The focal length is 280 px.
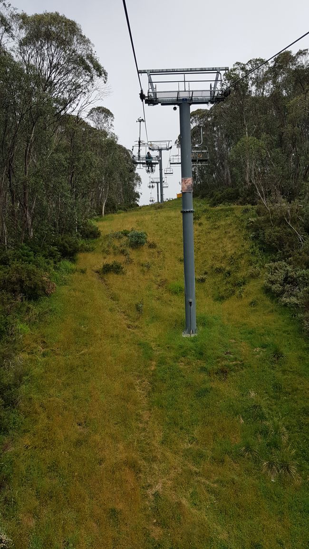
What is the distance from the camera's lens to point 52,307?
1180cm

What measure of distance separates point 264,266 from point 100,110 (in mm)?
30425

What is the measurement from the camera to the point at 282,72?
93.6ft

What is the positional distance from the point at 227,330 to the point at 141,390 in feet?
14.0

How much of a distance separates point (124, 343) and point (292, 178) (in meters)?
25.2

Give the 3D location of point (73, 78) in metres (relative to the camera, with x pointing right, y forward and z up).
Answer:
(-5.04, 17.36, 12.23)

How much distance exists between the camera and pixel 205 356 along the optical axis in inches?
376

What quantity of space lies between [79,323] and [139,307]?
284 cm

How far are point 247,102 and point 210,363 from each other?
30513 mm

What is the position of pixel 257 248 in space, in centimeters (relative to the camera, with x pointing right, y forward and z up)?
(599, 1625, 154)

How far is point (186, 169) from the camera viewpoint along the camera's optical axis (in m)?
10.1

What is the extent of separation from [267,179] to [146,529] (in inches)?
998

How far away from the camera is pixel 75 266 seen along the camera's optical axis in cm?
1622

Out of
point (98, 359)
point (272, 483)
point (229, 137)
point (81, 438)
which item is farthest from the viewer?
point (229, 137)

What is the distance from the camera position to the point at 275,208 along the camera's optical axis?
18.0m

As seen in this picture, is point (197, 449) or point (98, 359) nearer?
point (197, 449)

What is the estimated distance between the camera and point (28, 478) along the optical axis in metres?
5.54

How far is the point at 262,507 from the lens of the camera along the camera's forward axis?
5141 millimetres

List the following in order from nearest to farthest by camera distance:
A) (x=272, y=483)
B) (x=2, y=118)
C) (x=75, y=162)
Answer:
(x=272, y=483) < (x=2, y=118) < (x=75, y=162)

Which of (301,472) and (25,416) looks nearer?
(301,472)

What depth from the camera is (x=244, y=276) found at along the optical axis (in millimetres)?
14438

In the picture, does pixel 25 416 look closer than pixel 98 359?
Yes

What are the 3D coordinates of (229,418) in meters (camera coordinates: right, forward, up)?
(1.92, 7.11, -3.66)
